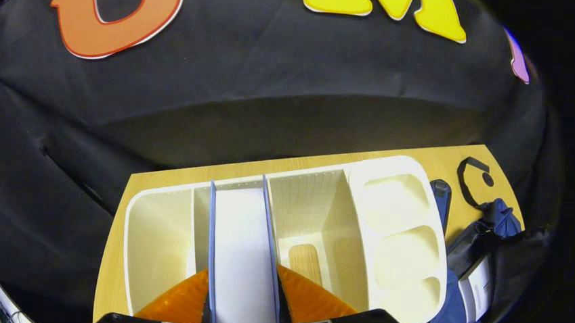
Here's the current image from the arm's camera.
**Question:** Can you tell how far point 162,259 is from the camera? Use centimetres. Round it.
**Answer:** 20cm or so.

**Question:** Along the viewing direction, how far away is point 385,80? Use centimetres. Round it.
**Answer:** About 34cm from the camera.

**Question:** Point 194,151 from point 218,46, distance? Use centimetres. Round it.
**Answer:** 26cm

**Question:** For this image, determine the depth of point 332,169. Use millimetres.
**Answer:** Roughly 223mm.

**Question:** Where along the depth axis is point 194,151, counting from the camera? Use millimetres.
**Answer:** Point 194,151 sits about 435mm away.

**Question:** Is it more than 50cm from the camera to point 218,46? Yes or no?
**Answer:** no

